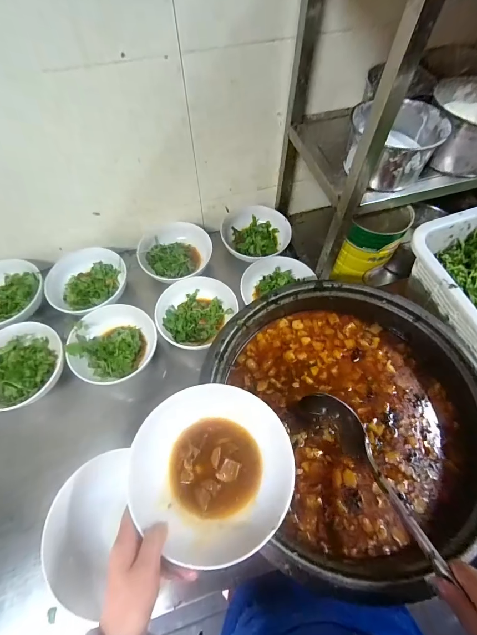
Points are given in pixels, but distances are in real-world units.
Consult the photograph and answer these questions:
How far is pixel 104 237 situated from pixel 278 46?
21.69 inches

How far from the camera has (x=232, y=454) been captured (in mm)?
408

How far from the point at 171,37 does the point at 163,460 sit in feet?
2.095

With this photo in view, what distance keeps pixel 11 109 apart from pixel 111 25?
210 mm

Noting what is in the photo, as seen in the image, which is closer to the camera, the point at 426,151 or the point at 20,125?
the point at 426,151

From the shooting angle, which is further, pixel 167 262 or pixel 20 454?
pixel 167 262

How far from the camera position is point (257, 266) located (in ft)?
2.418

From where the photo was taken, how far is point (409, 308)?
536mm

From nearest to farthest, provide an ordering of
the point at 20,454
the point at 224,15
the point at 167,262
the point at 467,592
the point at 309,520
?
the point at 467,592
the point at 309,520
the point at 224,15
the point at 20,454
the point at 167,262

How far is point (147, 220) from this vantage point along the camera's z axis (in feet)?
2.531

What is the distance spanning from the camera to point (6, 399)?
2.027 feet

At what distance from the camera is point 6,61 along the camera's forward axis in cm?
45.7

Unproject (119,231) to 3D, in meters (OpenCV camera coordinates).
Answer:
(-0.298, -0.216, 0.777)

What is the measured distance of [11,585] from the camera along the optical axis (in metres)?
0.496

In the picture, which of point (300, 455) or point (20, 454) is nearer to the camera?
point (300, 455)

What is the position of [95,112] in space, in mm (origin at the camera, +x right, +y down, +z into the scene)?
(-258, -369, 557)

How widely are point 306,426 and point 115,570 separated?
0.316 metres

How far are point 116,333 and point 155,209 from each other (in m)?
0.316

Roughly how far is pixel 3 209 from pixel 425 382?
921 millimetres

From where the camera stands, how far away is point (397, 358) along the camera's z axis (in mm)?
567

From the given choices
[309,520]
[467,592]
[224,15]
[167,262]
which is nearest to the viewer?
[467,592]

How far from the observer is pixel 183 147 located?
65.6 centimetres

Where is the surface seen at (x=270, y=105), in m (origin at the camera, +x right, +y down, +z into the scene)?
(0.066, -0.430, 0.627)
